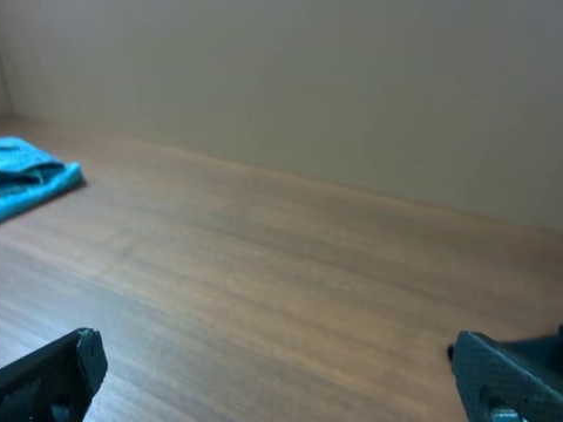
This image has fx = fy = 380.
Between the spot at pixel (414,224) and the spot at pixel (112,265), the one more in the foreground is the spot at pixel (112,265).
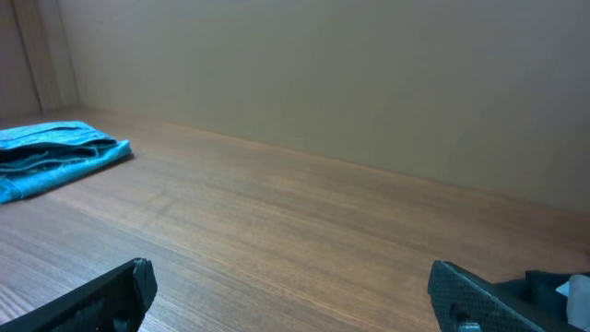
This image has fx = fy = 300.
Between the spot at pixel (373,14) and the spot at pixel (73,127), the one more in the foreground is the spot at pixel (373,14).
